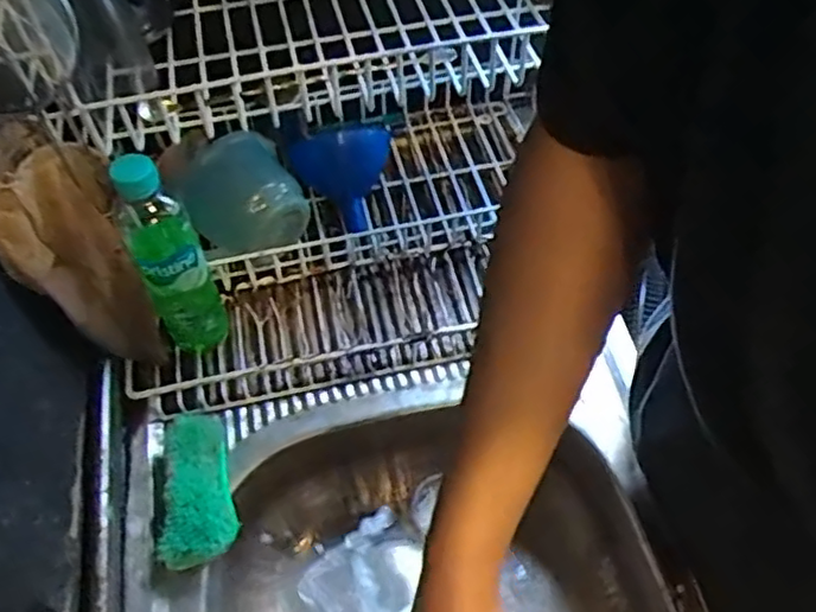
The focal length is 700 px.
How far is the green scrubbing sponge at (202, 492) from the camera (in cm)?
59.0
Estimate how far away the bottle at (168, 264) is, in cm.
58.7
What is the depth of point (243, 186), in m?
0.61
